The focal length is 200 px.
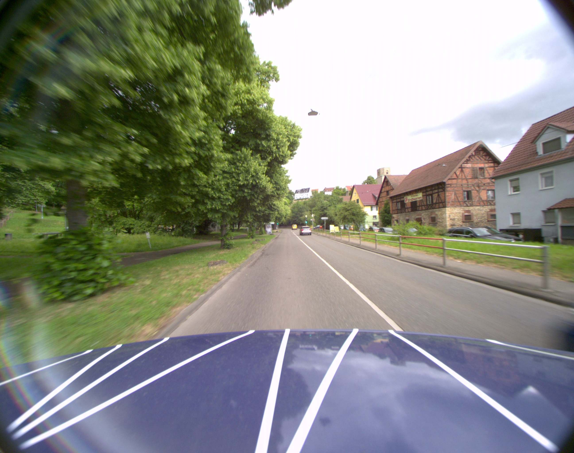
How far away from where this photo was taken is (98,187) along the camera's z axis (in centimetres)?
315

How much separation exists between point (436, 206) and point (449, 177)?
395 cm

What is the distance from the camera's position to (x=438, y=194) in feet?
86.5

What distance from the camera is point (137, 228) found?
2518cm

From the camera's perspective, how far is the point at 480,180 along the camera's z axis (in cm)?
2535

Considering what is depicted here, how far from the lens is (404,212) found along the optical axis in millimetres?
33400

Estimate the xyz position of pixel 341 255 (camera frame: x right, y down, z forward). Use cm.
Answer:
(302, 149, 1140)

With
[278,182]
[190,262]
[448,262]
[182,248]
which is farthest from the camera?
[182,248]

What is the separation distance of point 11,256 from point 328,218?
38671 mm

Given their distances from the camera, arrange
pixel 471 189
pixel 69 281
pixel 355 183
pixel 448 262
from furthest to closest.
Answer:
pixel 355 183 > pixel 471 189 > pixel 448 262 > pixel 69 281

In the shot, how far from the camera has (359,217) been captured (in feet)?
77.0

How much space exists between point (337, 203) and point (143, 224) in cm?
3369

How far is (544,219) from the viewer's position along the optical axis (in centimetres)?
1546

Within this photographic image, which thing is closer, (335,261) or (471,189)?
(335,261)

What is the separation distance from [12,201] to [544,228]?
117 feet

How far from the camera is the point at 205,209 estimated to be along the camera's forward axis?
1046 cm

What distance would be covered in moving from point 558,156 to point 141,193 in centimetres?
2559

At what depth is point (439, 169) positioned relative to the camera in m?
28.5

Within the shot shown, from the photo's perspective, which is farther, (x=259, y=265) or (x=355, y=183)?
(x=355, y=183)

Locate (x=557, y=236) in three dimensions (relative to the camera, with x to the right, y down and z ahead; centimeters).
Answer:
(1841, 54, 1378)

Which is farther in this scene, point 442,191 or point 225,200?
point 442,191

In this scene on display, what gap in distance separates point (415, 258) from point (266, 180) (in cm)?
868

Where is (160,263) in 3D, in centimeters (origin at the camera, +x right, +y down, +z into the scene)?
(-629, 169, 992)
